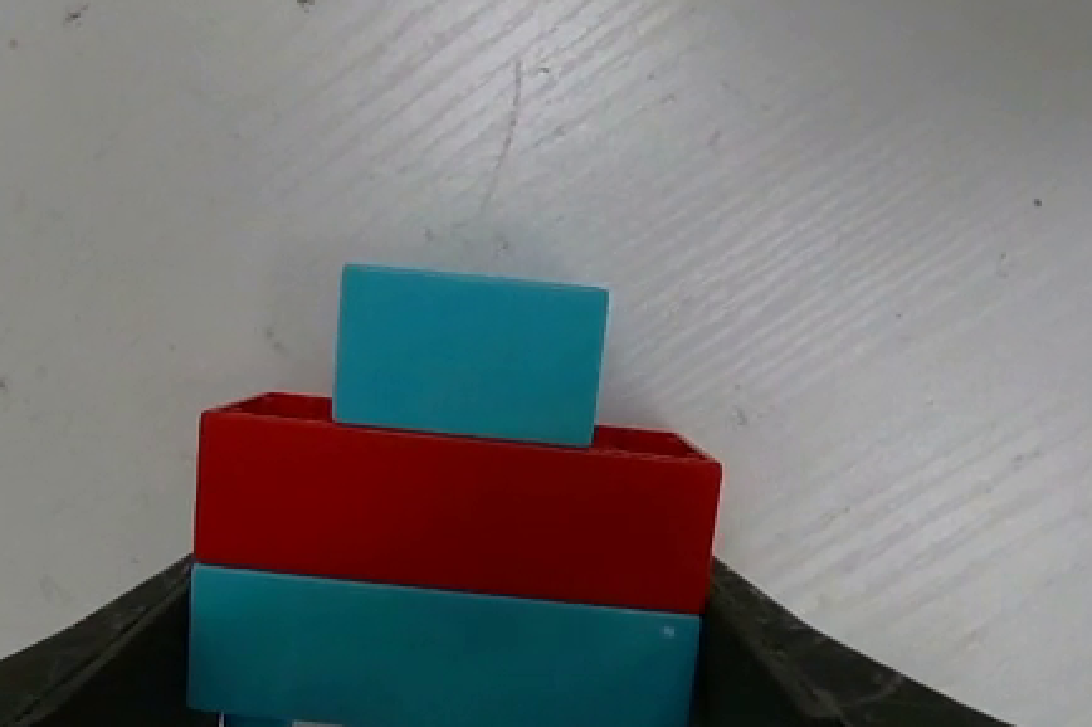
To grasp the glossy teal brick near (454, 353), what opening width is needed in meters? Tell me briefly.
0.019 m, roughly.
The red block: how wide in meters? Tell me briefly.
Looks like 0.018 m.
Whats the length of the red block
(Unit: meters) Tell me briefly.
Best guess, 0.063 m.
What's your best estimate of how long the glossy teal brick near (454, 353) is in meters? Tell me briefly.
0.032 m end to end.
